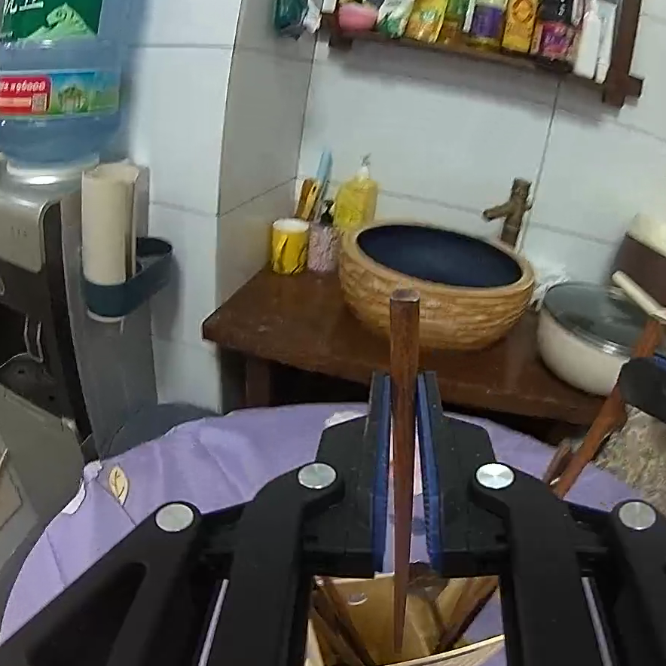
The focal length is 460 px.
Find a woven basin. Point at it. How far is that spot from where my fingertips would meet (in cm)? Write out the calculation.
Where the fingertips would meet: pixel (400, 387), depth: about 13.1 cm
Woven basin: pixel (466, 290), depth: about 74.3 cm
Ahead = object depth - fingertip depth = 74.3 - 13.1 = 61.2 cm
Right of the fingertips: about 10.5 cm
Down from the fingertips: about 0.4 cm
Total distance = sqrt(ahead^2 + right^2 + down^2) = sqrt(61.2^2 + 10.5^2 + 0.4^2) = 62.1 cm
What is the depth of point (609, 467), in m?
0.748
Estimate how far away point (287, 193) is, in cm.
109.4
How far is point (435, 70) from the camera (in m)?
1.011
